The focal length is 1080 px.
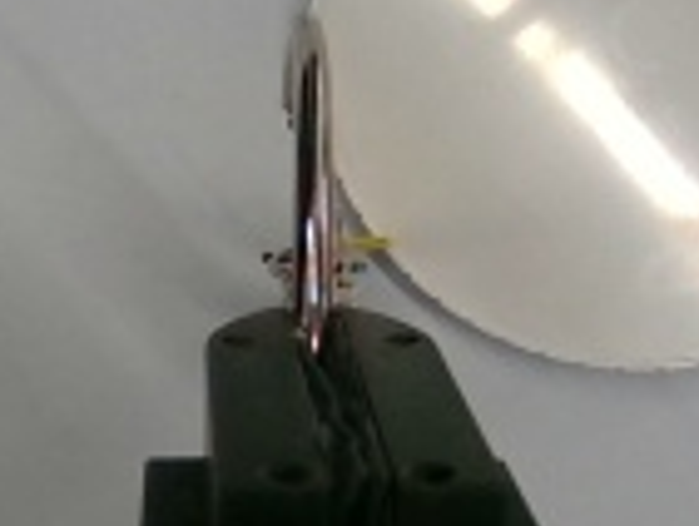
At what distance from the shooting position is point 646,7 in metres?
0.29

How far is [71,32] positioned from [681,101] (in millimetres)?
163

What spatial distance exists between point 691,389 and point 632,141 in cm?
6.8

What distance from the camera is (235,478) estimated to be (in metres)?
0.08

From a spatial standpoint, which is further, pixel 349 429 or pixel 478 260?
pixel 478 260

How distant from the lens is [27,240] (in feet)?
0.98

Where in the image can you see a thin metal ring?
[304,191]

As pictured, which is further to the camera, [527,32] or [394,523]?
[527,32]

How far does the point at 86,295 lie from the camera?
0.30 m

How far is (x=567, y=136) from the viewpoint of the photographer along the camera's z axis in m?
0.29

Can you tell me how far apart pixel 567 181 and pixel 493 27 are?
44 mm

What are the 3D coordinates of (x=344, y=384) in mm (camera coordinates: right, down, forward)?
(-1, 13, 115)

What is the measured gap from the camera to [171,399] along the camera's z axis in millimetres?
299

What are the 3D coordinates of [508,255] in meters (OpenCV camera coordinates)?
(0.040, -0.001, 0.285)

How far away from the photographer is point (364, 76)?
0.939 ft

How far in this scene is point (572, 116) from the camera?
0.29 m

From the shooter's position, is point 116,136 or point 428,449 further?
point 116,136

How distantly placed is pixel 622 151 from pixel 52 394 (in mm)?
167
